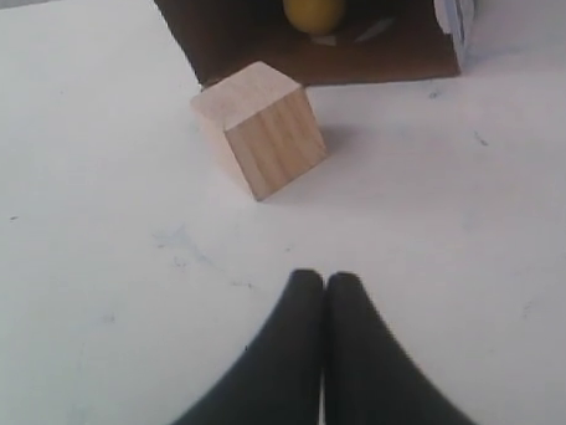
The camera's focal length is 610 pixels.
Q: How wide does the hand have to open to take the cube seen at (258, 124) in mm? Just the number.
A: 73
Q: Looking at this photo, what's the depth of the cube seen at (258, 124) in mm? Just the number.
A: 380
